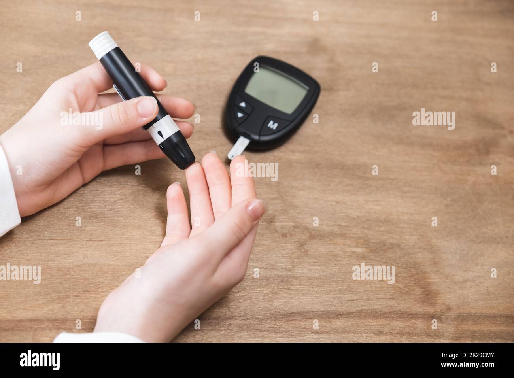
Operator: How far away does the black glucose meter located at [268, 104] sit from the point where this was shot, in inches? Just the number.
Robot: 17.3
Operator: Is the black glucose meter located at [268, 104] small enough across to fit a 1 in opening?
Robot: no
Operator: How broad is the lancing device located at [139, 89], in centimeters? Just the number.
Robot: 2.1
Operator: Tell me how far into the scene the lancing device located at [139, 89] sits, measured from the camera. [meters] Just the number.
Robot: 0.379
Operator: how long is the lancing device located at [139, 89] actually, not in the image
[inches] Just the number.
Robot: 4.4
